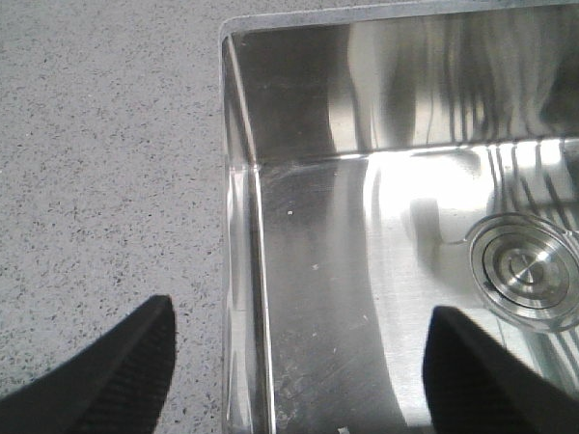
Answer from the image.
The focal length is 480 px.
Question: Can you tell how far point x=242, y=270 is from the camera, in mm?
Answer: 473 millimeters

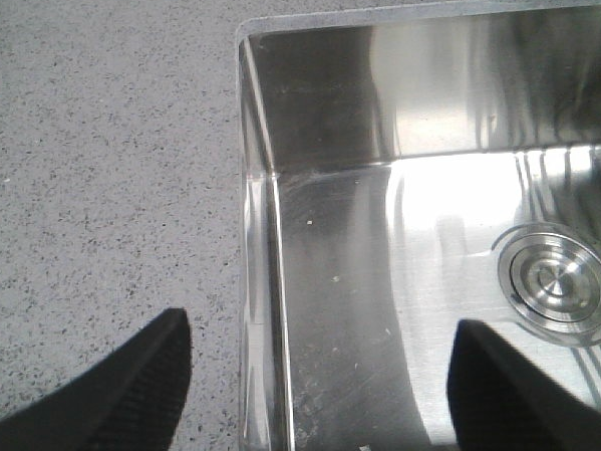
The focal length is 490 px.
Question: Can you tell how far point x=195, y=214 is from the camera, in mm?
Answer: 310 millimeters

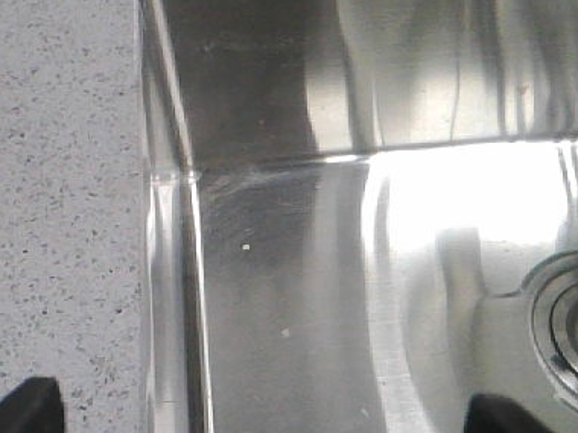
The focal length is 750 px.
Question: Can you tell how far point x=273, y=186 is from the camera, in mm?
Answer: 554 millimeters

